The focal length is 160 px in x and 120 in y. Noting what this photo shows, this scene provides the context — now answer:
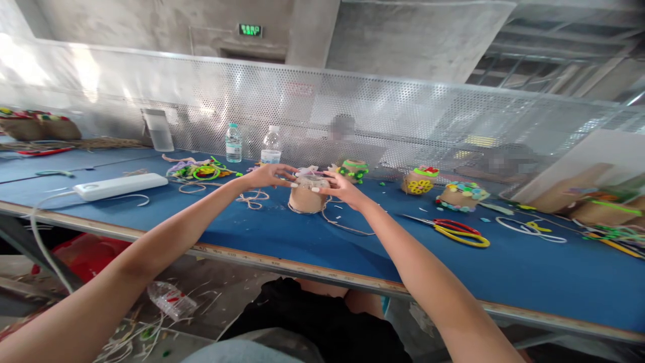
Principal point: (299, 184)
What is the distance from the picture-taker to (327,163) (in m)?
0.83

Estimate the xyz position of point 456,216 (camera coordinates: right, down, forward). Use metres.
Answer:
(0.508, 0.138, 0.517)

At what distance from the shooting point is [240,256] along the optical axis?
0.27 metres

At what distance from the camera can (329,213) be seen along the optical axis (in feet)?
1.38

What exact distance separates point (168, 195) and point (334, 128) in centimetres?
119.3

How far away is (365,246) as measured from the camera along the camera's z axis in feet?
1.03

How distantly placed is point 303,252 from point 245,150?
70.7cm

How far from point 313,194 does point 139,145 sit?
37.37 inches

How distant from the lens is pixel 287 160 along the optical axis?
36.06 inches

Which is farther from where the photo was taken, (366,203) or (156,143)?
(156,143)

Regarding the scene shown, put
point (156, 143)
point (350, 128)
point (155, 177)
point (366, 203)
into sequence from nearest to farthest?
point (366, 203) < point (155, 177) < point (156, 143) < point (350, 128)

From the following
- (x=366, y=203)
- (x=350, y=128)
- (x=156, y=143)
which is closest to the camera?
(x=366, y=203)

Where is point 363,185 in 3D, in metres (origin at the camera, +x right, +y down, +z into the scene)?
(0.277, 0.010, 0.692)

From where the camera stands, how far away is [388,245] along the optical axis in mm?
276

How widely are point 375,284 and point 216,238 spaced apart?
283 millimetres

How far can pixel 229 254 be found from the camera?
275 millimetres

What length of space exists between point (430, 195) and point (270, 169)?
684 millimetres

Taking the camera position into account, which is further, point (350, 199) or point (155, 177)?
point (155, 177)

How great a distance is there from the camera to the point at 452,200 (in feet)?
1.75

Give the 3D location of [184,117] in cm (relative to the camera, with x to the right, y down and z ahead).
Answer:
(-54.8, -41.9, 76.1)

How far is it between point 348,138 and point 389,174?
0.55 meters

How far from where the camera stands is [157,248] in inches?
9.03
